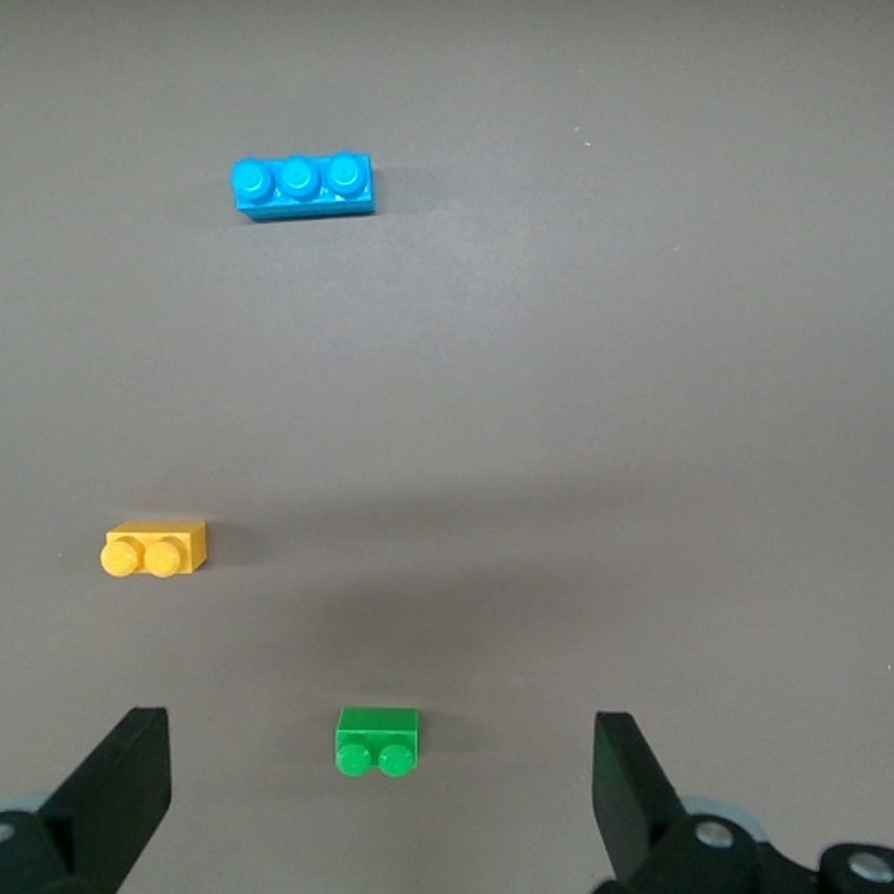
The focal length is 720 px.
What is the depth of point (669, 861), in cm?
10.2
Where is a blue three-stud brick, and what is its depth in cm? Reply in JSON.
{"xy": [304, 181], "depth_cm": 48.6}
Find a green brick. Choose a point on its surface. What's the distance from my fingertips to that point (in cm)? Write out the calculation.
Where the fingertips would meet: at (385, 728), depth ≈ 16.4 cm
Green brick: at (382, 740), depth ≈ 55.1 cm
Ahead = object depth − fingertip depth = 55.1 − 16.4 = 38.7 cm
Right of the fingertips ≈ -2.6 cm
Down from the fingertips ≈ 15.6 cm
Straight-line distance = √(ahead² + right² + down²) = √(38.7² + (-2.6)² + 15.6²) = 41.8 cm
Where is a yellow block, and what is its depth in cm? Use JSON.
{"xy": [155, 552], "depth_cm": 52.0}
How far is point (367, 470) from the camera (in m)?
0.565
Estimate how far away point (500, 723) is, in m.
0.598
